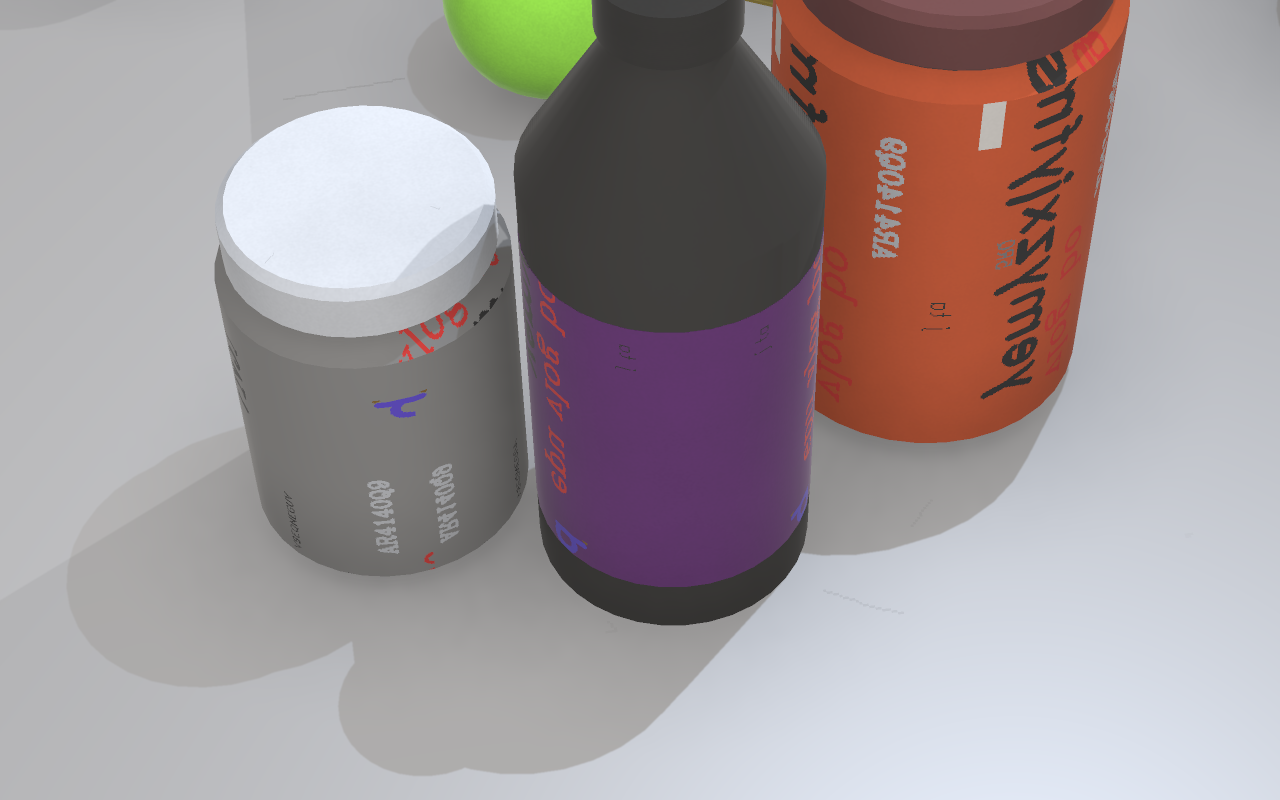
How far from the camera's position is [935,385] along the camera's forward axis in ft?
1.966

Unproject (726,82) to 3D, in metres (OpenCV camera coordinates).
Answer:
(0.017, -0.062, 0.491)

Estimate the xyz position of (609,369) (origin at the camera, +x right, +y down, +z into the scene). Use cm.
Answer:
(-0.6, -0.6, 52.4)

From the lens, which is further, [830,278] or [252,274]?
[830,278]

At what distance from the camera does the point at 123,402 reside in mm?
637

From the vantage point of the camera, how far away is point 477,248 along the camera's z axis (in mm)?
536

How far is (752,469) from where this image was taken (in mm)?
552

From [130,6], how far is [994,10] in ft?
1.038

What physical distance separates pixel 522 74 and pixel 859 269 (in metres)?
0.147

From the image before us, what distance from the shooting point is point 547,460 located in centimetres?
56.8

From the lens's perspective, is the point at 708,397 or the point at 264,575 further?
the point at 264,575

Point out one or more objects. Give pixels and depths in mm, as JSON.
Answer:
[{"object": "jar", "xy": [373, 338], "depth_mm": 536}]

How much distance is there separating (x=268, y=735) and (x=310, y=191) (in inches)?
4.93

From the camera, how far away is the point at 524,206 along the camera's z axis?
512 millimetres

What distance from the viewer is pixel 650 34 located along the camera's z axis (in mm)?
475

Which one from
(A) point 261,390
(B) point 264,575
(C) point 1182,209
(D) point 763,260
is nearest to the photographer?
(D) point 763,260

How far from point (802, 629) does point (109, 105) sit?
0.873 feet

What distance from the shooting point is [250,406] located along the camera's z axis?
566 millimetres
